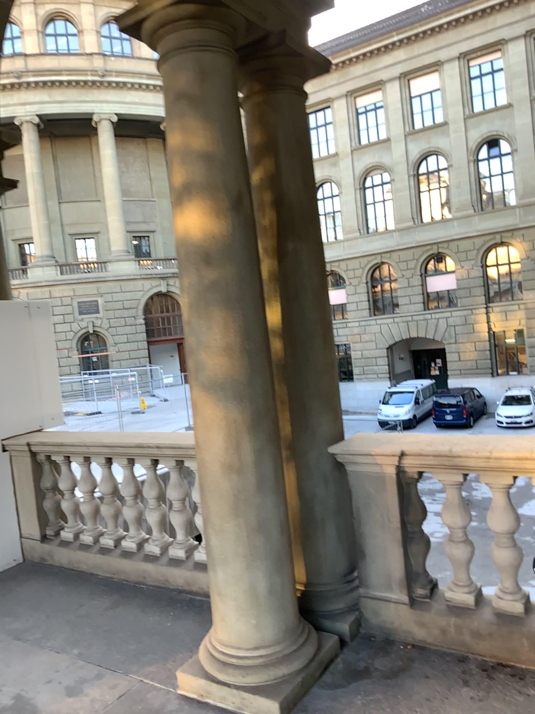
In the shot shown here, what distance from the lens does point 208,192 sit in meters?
2.62

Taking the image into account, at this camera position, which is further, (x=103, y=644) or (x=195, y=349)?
(x=103, y=644)

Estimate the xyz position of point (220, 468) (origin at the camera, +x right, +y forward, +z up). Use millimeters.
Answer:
(-207, 2656, -536)

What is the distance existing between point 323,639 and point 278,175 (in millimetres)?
2373

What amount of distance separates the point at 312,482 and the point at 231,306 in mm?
1147

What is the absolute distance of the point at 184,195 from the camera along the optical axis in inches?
104

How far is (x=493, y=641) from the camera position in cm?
275

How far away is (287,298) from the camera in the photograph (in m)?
3.21

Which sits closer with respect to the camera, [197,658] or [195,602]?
[197,658]

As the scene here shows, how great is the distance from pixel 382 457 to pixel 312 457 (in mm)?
410

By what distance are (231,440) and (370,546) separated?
3.39 feet

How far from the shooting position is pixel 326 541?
320 cm

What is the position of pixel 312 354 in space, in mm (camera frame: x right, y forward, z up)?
(247, 3186, -27)

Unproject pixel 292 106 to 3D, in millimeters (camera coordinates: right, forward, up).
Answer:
(142, 3193, 1313)

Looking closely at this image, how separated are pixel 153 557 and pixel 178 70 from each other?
3.06m

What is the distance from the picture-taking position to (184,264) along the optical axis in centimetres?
268

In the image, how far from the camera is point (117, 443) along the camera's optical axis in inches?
163

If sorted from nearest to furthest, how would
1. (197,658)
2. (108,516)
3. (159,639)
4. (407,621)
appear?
1. (197,658)
2. (407,621)
3. (159,639)
4. (108,516)

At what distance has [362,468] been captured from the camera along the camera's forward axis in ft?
9.96

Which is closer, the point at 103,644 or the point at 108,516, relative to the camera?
the point at 103,644

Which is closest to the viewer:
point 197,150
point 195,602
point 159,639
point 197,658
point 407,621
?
point 197,150

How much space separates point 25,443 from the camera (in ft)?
15.1

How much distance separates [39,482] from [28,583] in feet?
2.49
